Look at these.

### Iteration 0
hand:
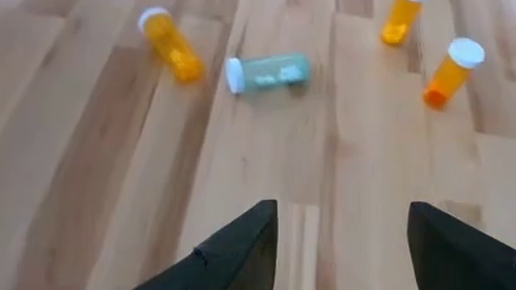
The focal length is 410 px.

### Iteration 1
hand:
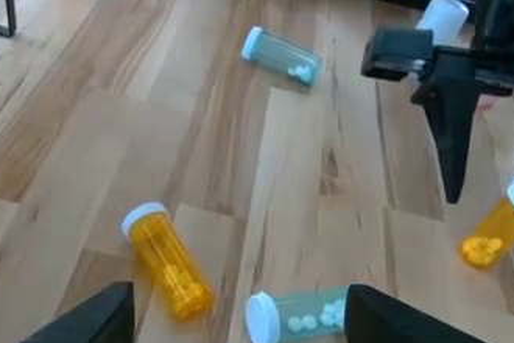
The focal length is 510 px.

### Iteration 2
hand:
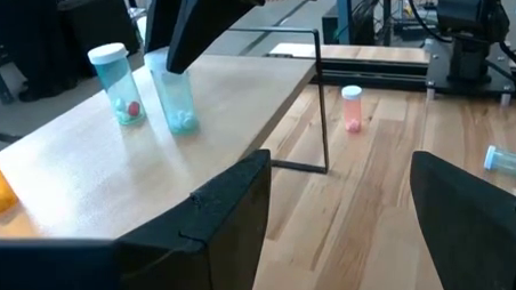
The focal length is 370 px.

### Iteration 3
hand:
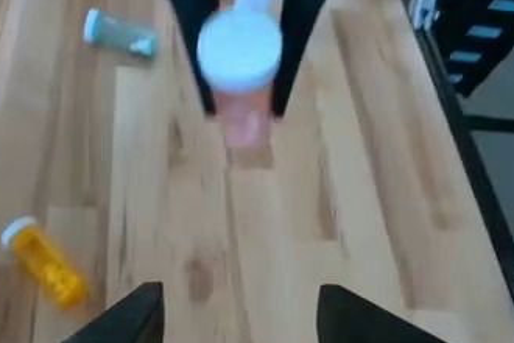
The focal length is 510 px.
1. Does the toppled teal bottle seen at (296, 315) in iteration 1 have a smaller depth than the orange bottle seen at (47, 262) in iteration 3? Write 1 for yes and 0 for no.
1
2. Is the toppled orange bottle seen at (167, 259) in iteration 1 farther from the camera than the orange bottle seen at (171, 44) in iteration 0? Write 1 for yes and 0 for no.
0
